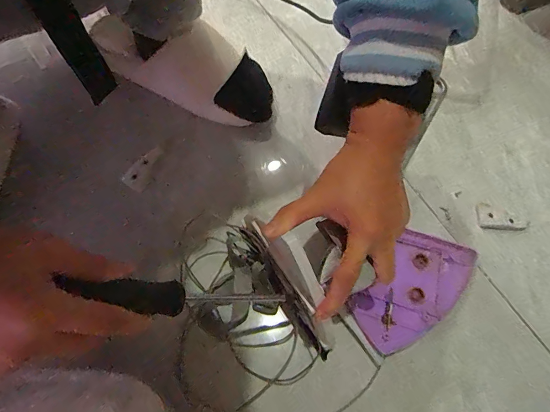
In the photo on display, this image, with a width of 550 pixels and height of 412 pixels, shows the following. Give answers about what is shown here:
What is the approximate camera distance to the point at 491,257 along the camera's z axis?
41.4 cm

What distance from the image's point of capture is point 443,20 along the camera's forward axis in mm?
233

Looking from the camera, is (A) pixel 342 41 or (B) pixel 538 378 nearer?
(B) pixel 538 378

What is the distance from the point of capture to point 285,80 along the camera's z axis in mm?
521

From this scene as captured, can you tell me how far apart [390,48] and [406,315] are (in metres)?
0.26

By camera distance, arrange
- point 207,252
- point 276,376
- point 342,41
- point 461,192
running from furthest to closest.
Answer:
point 342,41, point 461,192, point 207,252, point 276,376

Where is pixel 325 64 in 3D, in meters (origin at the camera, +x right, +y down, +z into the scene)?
(0.074, -0.210, 0.537)

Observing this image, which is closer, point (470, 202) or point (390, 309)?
point (390, 309)

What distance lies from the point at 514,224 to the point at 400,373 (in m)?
0.23

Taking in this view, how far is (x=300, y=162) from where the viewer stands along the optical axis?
463mm

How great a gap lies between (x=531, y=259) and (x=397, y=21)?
33.3 cm

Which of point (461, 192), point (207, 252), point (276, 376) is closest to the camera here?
point (276, 376)

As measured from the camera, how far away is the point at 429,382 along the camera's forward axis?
13.82 inches

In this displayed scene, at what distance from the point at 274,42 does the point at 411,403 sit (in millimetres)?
512

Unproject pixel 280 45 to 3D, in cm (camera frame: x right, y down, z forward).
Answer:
(0.8, -24.8, 56.0)

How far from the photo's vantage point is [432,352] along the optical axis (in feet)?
1.19

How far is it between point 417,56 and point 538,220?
1.039 ft

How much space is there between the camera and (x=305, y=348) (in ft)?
1.20

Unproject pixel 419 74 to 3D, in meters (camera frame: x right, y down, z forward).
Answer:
(0.100, -0.091, 0.250)

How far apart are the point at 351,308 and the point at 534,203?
277mm

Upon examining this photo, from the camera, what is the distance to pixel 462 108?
0.50 m

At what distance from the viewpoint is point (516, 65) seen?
55.6cm

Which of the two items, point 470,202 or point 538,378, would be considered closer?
point 538,378
